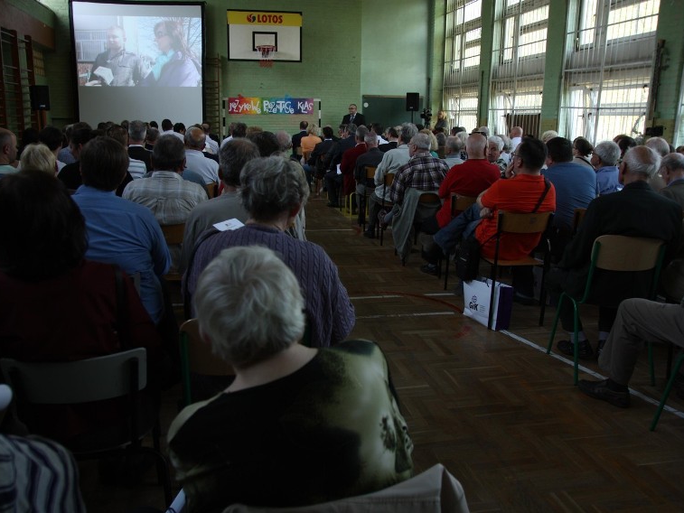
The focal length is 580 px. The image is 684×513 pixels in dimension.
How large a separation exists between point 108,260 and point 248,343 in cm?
149

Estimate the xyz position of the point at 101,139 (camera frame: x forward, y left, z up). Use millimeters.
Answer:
(2475, 1035, 504)

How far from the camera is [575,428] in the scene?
8.73ft

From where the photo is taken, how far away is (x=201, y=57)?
13.7m

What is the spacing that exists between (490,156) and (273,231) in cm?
548

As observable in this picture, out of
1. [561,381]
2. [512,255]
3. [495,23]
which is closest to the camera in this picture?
[561,381]

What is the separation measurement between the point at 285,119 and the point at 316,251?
536 inches

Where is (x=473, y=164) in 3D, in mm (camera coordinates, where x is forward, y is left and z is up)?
(4967, -1125, 788)

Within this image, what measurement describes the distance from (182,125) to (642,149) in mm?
8166

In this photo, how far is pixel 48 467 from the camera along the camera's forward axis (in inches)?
35.4

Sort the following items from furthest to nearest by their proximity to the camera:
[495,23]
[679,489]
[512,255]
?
[495,23] → [512,255] → [679,489]

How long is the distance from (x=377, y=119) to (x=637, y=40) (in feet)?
25.8

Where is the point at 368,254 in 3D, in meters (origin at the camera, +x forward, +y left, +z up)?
(6.07, -0.28, 0.02)

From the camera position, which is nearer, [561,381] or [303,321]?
[303,321]

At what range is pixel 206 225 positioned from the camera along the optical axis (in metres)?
2.89

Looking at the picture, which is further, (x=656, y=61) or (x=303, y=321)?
(x=656, y=61)

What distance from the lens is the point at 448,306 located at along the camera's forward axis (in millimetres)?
4390

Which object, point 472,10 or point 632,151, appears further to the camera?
point 472,10

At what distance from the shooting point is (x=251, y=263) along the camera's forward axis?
1.17 m

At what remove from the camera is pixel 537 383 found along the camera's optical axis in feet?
10.2

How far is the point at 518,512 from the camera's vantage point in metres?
2.08

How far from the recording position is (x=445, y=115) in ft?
51.4

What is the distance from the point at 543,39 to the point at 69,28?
34.2ft
